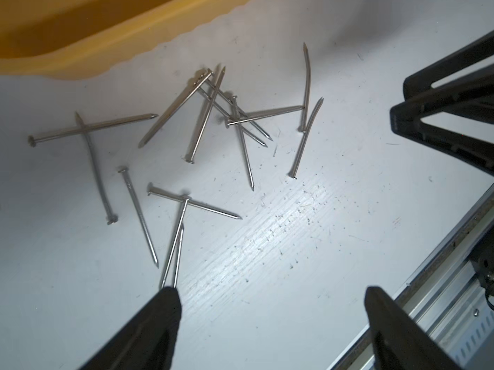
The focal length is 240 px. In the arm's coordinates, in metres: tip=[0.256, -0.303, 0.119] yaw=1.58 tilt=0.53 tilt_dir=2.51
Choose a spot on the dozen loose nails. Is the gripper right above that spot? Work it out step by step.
Dozen loose nails: at (208, 114)
Going straight down, the gripper lands at: (231, 222)
Gap right in the picture: about -0.017 m
Gap up in the picture: about 0.082 m
Picture right, in the arm's axes = (cos(yaw), sin(yaw)) = (cos(1.58), sin(1.58)) = (-0.009, 1.000)
Picture up, in the arm's axes = (-sin(yaw), cos(yaw)) = (-1.000, -0.009)
Move = gap right * picture right + gap up * picture up = -0.017 * (-0.009, 1.000) + 0.082 * (-1.000, -0.009) = (-0.082, -0.018) m
Target = tip + move = (0.256, -0.303) + (-0.082, -0.018) = (0.174, -0.321) m
Distance to move = sqrt((-0.082)^2 + (-0.018)^2) = 0.084 m
Lined up (within 0.02 m)? 0.084 >= 0.02, so no
